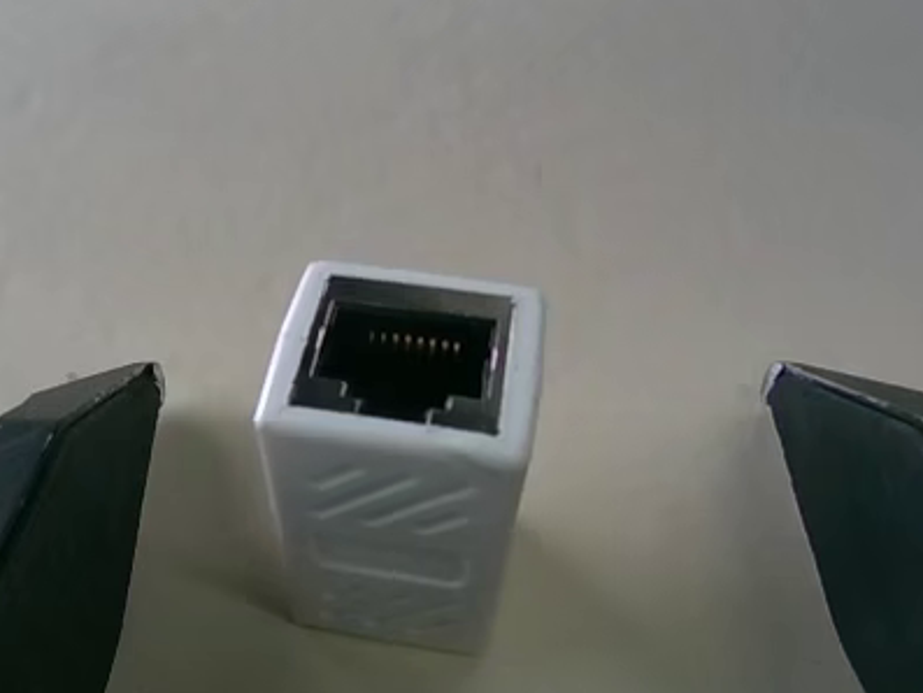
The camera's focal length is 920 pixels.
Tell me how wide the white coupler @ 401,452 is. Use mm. 22 millimeters.
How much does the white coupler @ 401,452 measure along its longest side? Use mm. 37 millimeters.
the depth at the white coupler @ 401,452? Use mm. 76 millimeters.
